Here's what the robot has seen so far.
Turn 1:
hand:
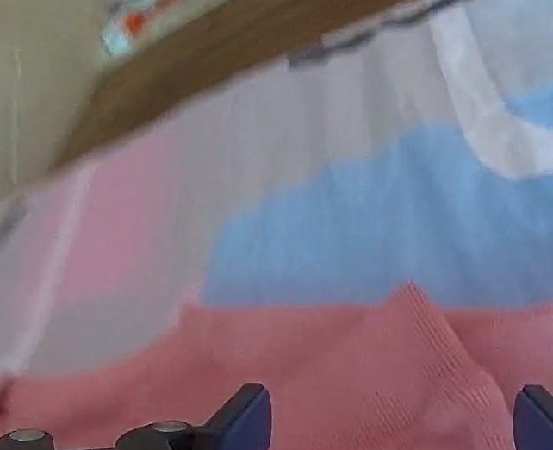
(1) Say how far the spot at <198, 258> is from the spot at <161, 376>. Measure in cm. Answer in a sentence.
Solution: The distance is about 7.9 centimetres.
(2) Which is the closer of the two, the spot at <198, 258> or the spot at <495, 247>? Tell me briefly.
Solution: Looks like the spot at <495, 247>.
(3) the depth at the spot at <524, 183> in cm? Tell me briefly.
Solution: Somewhere near 25.2 centimetres.
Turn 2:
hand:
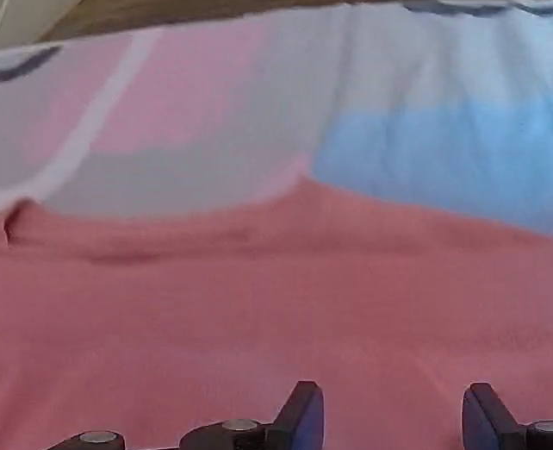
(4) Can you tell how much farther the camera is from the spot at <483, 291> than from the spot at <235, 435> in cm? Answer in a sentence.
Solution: Depth difference is 13.3 centimetres.
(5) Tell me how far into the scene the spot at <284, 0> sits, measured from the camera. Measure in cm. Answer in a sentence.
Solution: That's 150.4 centimetres.
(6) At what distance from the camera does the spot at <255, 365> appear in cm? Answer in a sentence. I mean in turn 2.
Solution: The spot at <255, 365> sits about 22.2 centimetres away.
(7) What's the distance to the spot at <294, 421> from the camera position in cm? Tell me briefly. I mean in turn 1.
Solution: Roughly 23.4 centimetres.
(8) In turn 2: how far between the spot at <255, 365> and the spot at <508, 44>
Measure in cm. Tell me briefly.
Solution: Close to 26.1 centimetres.
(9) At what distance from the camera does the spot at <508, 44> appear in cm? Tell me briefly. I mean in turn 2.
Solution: Estimated at 36.5 centimetres.
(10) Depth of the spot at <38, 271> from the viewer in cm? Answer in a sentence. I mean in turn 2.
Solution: It's 30.0 centimetres away.
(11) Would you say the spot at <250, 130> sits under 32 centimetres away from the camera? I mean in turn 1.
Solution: no
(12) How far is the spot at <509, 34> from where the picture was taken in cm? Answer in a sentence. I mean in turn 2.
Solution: I'd estimate 37.4 centimetres.
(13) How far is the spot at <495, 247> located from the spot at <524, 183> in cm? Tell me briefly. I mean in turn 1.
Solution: Straight line: 3.4 centimetres.
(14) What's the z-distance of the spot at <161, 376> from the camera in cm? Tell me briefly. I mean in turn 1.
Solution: Approximately 30.2 centimetres.
